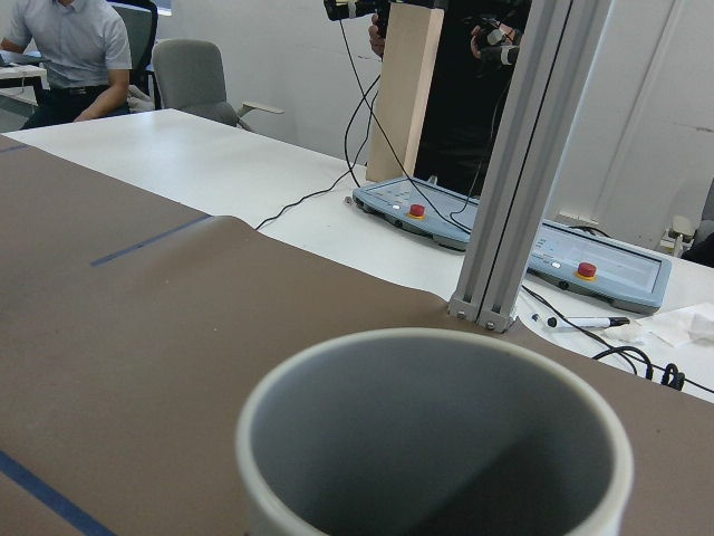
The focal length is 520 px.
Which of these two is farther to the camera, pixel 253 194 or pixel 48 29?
pixel 48 29

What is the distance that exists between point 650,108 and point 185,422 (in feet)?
7.347

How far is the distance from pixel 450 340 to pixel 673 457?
40.1 cm

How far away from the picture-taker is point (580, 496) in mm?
118

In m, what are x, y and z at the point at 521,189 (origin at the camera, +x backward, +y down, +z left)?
(-0.486, -0.072, -0.153)

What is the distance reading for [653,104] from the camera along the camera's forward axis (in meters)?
2.050

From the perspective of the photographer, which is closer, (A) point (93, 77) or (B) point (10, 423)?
(B) point (10, 423)

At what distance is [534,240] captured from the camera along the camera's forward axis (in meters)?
0.506

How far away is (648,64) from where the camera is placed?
2.007m

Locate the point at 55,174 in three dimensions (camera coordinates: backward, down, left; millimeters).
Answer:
(-788, -140, 464)

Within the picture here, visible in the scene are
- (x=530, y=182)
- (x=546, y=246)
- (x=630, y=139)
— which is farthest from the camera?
(x=630, y=139)

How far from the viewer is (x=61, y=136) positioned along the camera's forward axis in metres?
1.257

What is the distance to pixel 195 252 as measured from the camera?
24.99 inches

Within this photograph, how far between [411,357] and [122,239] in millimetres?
581

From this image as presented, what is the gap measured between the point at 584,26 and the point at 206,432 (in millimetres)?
438

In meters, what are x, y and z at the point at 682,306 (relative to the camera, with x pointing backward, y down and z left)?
(-0.893, 0.070, -0.562)

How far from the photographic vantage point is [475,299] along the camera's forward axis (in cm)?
55.1

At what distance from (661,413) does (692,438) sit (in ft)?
0.104

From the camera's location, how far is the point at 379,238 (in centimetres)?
98.0

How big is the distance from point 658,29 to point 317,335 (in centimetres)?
210.1

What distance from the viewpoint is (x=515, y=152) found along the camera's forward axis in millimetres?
476

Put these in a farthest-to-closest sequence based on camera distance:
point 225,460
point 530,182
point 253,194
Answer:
point 253,194 → point 530,182 → point 225,460

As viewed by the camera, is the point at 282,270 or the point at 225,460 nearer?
the point at 225,460
